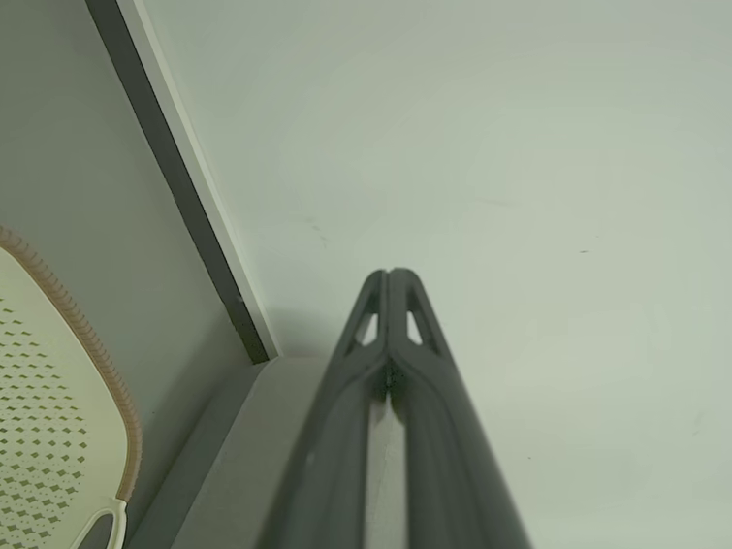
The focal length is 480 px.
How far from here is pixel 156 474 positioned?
60.7cm

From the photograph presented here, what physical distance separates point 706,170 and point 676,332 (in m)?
0.210

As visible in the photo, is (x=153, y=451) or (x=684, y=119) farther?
(x=153, y=451)

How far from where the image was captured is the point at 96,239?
0.588 meters

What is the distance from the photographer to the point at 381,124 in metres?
0.546

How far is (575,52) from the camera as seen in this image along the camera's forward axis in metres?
0.439

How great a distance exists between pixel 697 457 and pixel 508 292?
1.325 feet

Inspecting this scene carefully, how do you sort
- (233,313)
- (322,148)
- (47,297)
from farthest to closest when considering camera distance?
(233,313), (322,148), (47,297)

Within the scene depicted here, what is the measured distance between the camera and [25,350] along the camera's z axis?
1.344 feet

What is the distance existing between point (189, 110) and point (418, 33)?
1.015ft

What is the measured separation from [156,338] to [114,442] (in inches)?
9.87

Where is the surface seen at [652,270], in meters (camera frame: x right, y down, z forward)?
(0.332, -0.005, 0.528)

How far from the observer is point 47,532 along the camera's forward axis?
387 mm

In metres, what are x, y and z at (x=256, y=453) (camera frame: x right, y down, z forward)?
(-0.138, 0.227, 0.601)

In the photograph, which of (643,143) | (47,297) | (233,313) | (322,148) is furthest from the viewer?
(233,313)

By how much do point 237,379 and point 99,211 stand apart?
288 millimetres

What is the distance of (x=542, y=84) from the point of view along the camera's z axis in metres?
0.465

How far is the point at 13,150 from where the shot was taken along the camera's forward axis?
1.588 ft

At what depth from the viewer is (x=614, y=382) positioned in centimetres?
63.3

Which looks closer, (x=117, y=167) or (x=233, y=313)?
(x=117, y=167)

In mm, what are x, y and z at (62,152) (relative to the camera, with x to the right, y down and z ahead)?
(-348, -140, 542)

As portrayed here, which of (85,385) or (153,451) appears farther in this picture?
(153,451)

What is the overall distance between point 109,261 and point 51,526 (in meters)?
0.319
